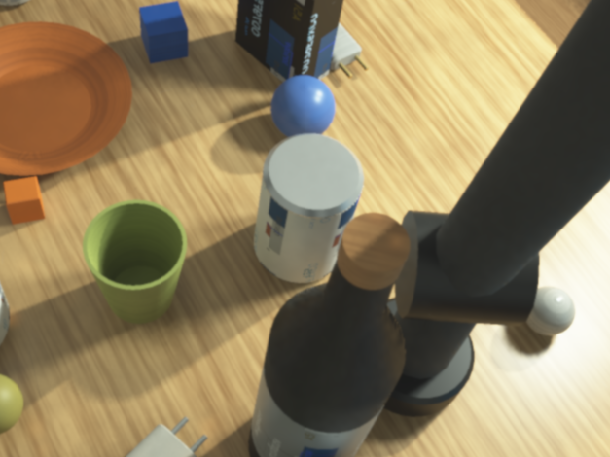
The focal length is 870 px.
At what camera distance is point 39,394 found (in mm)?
633

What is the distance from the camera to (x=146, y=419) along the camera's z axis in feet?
2.076

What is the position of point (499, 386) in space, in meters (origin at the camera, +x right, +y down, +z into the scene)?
(0.151, 0.123, 0.680)

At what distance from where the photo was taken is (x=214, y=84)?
801 mm

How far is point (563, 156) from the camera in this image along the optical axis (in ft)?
1.181

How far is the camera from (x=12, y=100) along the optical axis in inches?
29.93

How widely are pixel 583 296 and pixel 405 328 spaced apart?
0.213 metres

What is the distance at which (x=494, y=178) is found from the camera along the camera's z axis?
0.414 metres

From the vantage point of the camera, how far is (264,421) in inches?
21.11

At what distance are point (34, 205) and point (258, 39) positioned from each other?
258 mm

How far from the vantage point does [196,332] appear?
67.3cm

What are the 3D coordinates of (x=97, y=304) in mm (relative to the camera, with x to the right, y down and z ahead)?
(-162, 60, 675)

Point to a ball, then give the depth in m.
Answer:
(552, 311), 0.677 m
